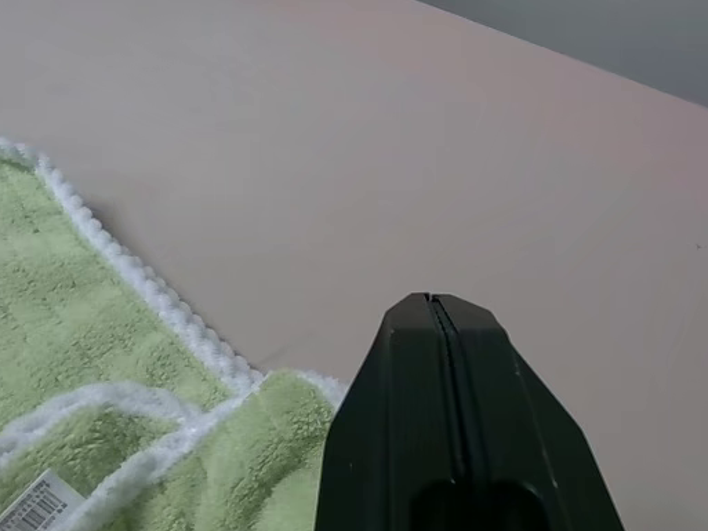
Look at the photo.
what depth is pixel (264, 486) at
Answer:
Approx. 13.6 centimetres
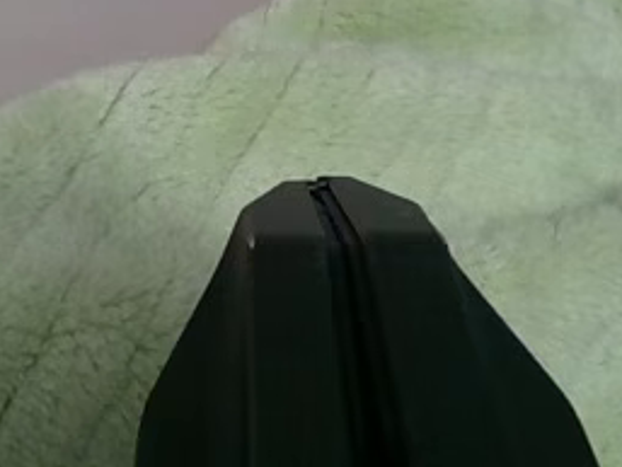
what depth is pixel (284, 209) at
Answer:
Approx. 8.4 centimetres
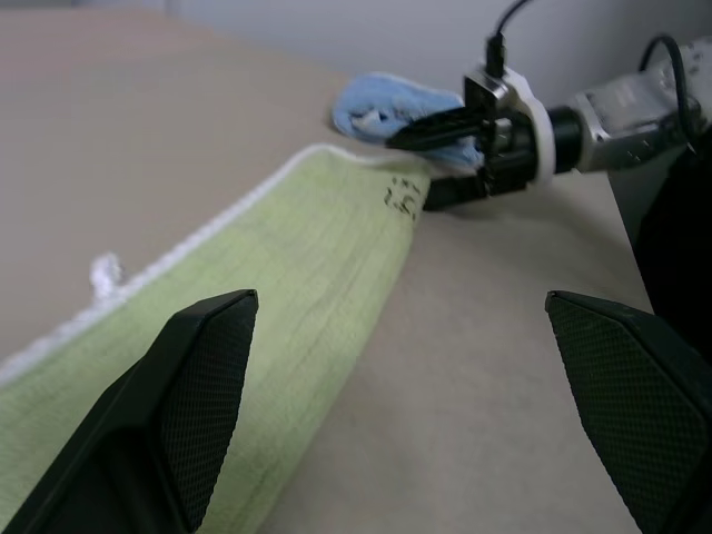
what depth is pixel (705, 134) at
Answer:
Approx. 29.0 centimetres
